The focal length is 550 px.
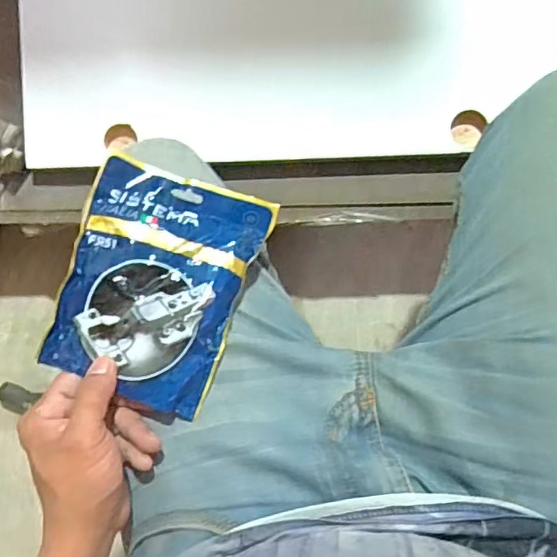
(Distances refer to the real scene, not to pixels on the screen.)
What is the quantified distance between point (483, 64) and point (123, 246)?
1.224 feet

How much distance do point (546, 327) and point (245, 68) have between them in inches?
16.15

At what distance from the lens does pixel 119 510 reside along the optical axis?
14.43 inches

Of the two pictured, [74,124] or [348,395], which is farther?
[74,124]

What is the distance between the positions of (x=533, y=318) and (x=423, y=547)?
15.7 cm

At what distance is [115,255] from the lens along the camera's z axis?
1.302 ft

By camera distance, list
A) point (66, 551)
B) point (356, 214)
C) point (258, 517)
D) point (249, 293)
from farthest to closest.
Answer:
point (356, 214) > point (249, 293) > point (258, 517) > point (66, 551)

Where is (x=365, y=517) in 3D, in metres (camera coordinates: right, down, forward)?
(0.056, 0.154, 0.356)

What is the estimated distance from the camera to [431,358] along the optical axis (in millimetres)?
387

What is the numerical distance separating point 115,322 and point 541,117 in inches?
13.04

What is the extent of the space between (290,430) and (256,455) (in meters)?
0.04

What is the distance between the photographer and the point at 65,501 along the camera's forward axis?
0.34m

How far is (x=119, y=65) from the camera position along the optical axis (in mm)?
577

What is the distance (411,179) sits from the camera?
0.53 m

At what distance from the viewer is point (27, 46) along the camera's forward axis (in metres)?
0.55

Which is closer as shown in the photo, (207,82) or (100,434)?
(100,434)

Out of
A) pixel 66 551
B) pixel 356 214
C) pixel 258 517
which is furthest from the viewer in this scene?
pixel 356 214

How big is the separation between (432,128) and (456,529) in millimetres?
357

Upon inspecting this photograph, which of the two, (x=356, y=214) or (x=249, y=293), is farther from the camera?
(x=356, y=214)

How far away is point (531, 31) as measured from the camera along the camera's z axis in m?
0.51

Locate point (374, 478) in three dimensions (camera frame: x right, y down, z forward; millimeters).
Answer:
(63, 130, 359)

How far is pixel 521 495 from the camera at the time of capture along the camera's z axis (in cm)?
34.6

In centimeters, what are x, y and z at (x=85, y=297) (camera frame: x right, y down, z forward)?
(-13.8, 1.3, 39.3)
